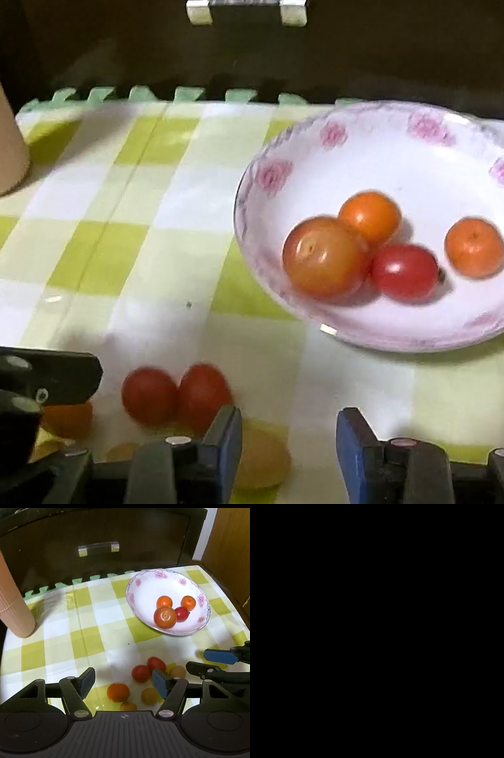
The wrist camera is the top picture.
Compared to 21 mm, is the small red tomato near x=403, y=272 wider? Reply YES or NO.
YES

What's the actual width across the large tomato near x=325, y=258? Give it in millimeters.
~41 mm

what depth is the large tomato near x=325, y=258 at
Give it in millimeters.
~221 mm

